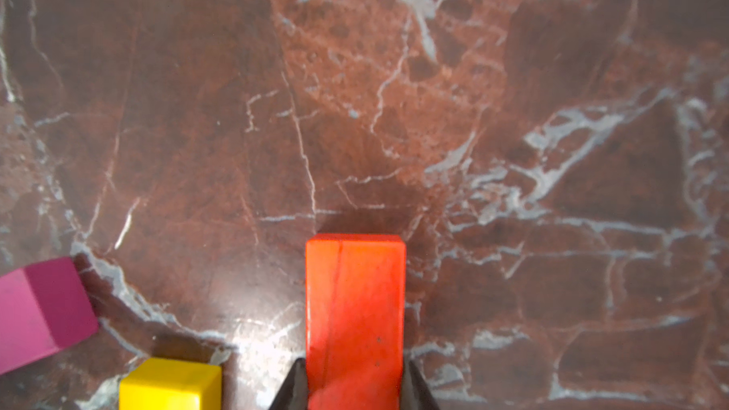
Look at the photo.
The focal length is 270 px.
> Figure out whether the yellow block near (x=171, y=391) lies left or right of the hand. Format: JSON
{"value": "left"}
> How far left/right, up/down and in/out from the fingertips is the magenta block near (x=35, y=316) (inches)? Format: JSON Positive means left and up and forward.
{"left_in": 4.1, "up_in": 0.8, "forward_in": 0.1}
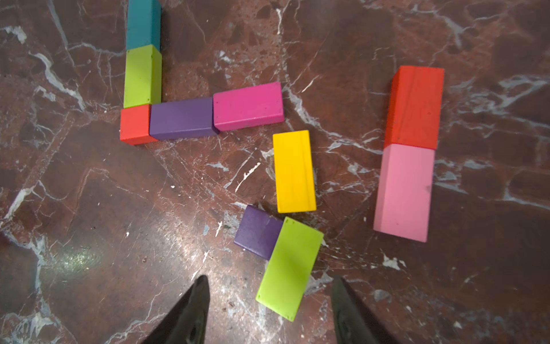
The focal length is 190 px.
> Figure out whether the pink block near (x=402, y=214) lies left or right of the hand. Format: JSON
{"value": "right"}
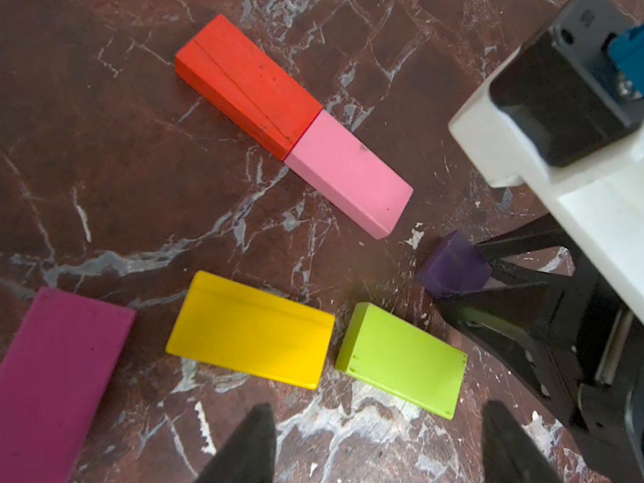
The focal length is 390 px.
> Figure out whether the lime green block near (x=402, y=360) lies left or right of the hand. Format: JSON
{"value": "right"}
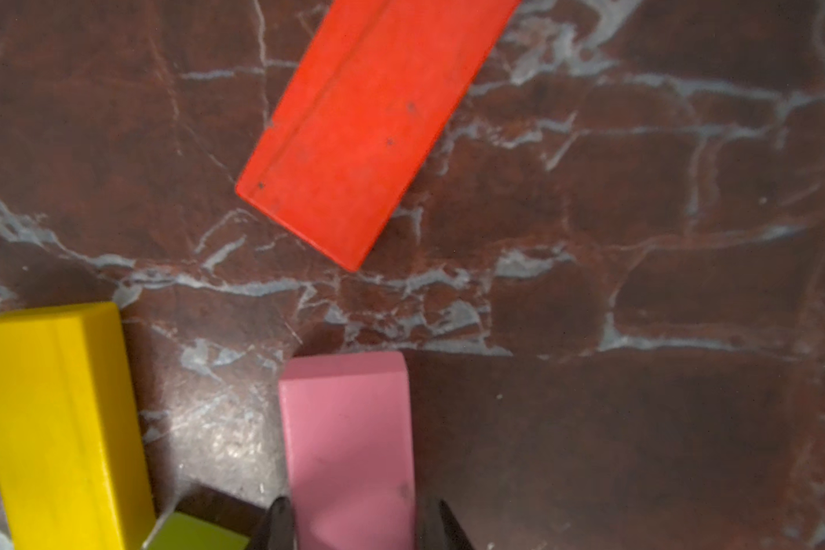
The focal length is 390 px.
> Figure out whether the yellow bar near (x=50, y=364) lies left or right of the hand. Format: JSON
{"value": "left"}
